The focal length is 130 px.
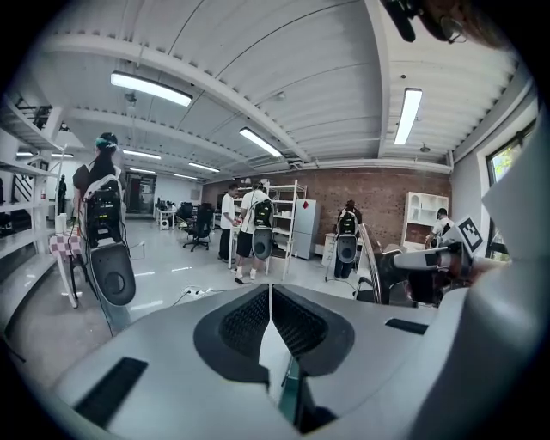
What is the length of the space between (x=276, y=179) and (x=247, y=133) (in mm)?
2372

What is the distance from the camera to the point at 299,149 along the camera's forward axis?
303.3 cm

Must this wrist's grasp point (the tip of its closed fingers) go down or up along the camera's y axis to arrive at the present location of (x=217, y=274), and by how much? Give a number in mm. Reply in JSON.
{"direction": "down", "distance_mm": 843}

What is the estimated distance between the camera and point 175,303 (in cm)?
110.2

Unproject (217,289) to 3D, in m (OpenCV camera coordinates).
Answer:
(-0.736, 0.940, 1.567)

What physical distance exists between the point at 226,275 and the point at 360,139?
338.5 cm

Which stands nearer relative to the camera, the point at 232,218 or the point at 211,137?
the point at 232,218

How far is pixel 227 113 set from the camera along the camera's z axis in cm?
193.0

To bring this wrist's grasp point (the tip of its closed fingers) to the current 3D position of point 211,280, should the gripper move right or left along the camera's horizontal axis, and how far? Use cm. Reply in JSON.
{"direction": "left", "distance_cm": 90.9}

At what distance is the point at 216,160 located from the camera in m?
4.26

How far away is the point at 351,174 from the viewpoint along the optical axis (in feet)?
9.69

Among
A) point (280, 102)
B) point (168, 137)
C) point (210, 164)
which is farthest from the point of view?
point (210, 164)

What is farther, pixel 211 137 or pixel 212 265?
pixel 211 137

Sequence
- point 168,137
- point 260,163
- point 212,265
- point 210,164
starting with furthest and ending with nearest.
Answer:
point 210,164
point 260,163
point 168,137
point 212,265

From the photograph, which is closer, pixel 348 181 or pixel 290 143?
pixel 290 143

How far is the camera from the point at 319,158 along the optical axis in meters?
3.60

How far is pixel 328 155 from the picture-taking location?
325.7cm

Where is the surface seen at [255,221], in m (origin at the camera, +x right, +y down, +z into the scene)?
(-0.230, 0.016, 1.801)

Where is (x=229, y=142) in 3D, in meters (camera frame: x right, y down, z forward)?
(-1.156, -2.100, 3.090)

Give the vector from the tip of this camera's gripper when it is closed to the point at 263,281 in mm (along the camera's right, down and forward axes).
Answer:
(-145, 917, 1822)

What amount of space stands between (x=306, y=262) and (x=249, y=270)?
1.39 metres

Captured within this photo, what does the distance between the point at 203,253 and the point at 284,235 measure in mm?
2326

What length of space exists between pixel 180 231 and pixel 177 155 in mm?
2800

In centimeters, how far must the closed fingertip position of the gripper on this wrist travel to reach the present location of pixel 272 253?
211.7

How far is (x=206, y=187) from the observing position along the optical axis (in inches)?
229.41

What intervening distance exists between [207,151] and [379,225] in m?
5.22

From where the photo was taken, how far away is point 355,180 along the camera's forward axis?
9.507 feet
